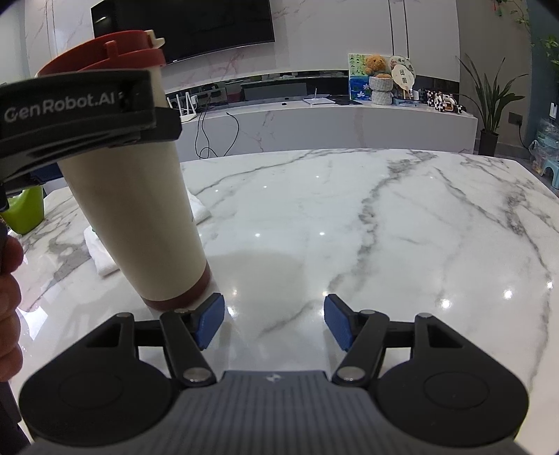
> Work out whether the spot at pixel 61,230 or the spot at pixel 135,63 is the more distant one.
spot at pixel 61,230
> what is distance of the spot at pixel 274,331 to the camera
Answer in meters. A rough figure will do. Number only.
0.17
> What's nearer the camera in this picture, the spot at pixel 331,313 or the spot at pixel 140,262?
spot at pixel 331,313
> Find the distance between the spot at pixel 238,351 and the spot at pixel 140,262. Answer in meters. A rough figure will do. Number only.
0.08
